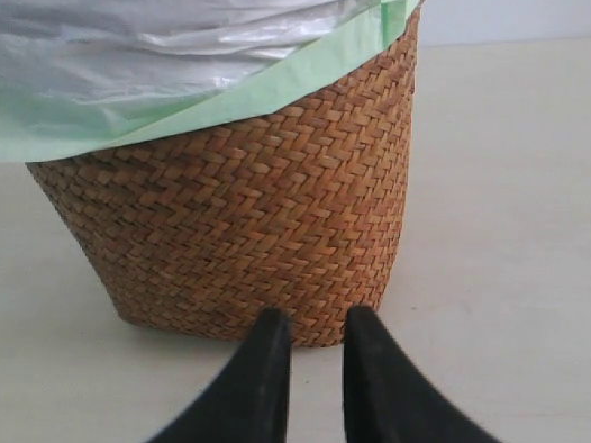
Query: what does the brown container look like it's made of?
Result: It looks like woven wicker or a similar plant fibre.
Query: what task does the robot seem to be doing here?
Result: probably putting trash in a bin
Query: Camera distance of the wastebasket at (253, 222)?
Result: approximately 0.243 m
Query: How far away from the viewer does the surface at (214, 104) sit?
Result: approximately 0.196 m
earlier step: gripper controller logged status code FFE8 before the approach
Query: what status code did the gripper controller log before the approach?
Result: The gripper controller logged status code FFE8.
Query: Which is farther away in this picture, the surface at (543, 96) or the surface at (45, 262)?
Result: the surface at (543, 96)
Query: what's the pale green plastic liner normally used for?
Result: holding trash, keeping the bin clean
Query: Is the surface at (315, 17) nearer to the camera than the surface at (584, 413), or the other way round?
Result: the surface at (315, 17)
